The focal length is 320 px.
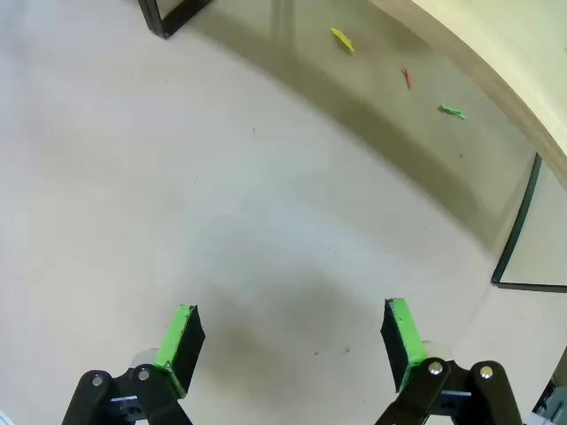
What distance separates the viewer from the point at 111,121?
0.239 meters

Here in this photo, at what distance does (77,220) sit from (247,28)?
22.8 cm

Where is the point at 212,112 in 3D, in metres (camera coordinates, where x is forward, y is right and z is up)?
(0.250, -0.059, 0.088)

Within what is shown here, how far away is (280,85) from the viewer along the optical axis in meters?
0.259

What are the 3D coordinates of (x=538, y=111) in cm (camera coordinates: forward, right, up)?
(10.4, 11.3, 4.8)

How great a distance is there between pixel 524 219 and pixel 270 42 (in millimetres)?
316

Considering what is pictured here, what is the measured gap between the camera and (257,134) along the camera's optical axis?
25.2 centimetres

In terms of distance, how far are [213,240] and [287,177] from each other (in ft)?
0.247

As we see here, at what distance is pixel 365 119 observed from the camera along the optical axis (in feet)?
0.871

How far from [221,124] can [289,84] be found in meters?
0.068

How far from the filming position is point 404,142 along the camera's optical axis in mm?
268

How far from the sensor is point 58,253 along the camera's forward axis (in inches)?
8.74

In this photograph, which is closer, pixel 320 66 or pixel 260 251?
pixel 260 251

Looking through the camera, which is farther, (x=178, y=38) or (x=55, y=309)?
(x=178, y=38)

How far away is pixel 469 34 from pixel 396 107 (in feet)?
0.567

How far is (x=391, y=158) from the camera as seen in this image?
10.41 inches

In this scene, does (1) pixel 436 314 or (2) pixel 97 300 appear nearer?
(2) pixel 97 300

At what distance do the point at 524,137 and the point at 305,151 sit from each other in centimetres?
26.9

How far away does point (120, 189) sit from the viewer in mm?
235

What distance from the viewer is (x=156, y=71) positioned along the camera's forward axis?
24.8cm

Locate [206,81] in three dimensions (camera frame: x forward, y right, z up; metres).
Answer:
(0.252, -0.066, 0.117)
